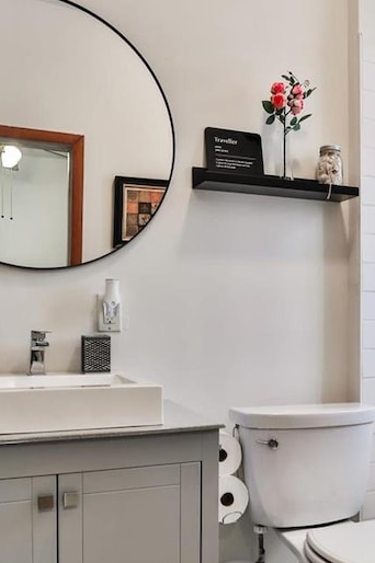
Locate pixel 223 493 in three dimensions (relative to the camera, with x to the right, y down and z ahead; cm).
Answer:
(11, 70, 188)

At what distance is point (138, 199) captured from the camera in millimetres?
2025

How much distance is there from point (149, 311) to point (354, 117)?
42.5 inches

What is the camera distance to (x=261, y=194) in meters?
2.18

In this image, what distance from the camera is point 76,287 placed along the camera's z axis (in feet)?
6.41

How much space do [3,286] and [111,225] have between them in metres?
0.38

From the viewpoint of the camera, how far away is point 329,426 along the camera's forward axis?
5.90 feet

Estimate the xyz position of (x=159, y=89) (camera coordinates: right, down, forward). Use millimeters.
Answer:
(-83, -619, 2088)

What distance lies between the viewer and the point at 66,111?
6.51 ft

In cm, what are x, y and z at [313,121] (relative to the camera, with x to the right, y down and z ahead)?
(48, -59, 230)

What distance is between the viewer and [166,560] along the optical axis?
1.46 meters

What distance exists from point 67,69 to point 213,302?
855 millimetres

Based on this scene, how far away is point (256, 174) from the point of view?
2116 mm

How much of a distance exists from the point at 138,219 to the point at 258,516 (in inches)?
41.6

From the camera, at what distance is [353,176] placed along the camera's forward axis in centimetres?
228

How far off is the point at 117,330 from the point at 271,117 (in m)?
0.94

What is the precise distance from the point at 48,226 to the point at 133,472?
0.84 meters

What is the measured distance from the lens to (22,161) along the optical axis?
1.92 meters

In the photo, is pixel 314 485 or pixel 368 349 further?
pixel 368 349

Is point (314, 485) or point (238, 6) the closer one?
point (314, 485)
